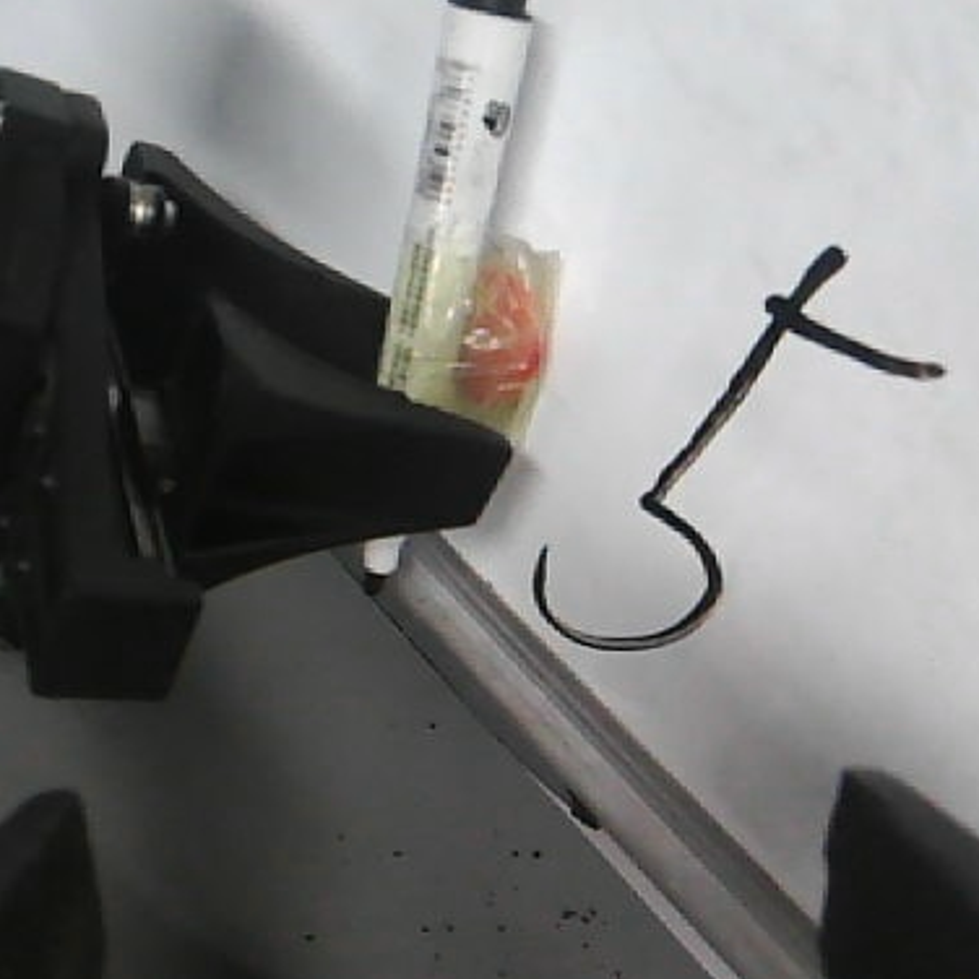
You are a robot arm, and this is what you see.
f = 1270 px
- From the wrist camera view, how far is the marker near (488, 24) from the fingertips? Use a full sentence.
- The Euclidean distance from the gripper fingertips to the marker near (488, 24) is 0.164 m.
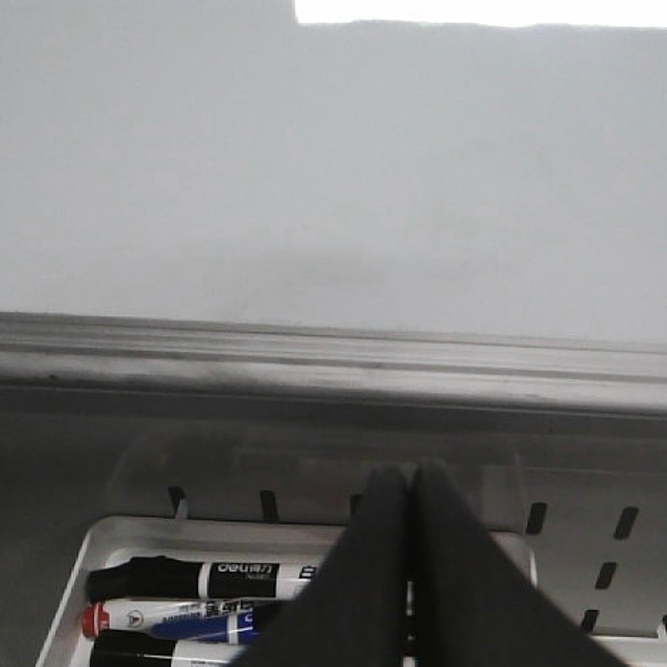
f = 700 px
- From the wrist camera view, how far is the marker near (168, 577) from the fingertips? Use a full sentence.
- The Euclidean distance from the gripper fingertips to the marker near (168, 577) is 0.226 m.
